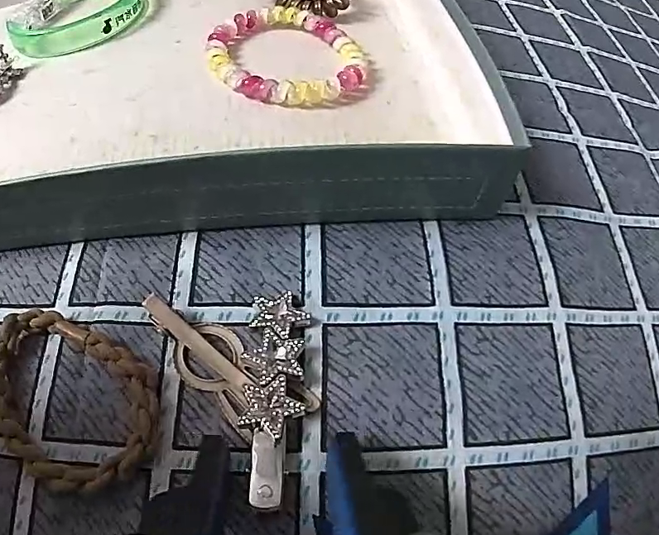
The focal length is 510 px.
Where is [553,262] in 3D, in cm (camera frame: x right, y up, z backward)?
(7.8, 0.3, -16.6)

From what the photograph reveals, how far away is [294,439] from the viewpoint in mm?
128

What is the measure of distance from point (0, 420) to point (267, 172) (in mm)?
105

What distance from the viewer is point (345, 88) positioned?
0.195m

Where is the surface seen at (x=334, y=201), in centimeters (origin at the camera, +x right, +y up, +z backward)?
(0.2, 2.1, -15.8)

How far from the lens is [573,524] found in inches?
4.70

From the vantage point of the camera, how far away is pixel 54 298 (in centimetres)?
14.6

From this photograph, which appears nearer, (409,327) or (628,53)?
(409,327)

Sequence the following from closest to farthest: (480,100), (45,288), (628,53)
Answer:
(45,288)
(480,100)
(628,53)

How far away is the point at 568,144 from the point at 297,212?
12.8cm

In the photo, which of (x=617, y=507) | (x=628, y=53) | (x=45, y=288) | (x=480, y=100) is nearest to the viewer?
(x=617, y=507)

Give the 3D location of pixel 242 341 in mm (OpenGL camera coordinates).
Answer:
(-25, -21, -142)

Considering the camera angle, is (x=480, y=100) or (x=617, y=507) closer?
(x=617, y=507)

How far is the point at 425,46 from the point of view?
0.221 m

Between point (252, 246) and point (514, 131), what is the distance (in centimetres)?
9.1

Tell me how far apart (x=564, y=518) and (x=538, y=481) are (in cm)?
1.4

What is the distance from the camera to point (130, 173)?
13.5 cm

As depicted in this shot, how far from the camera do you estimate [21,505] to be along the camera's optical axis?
0.110 m

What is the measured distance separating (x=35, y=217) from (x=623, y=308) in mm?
203

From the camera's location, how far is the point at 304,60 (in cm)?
21.1

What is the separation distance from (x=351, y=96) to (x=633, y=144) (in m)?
0.138

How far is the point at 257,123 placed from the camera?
18.7cm
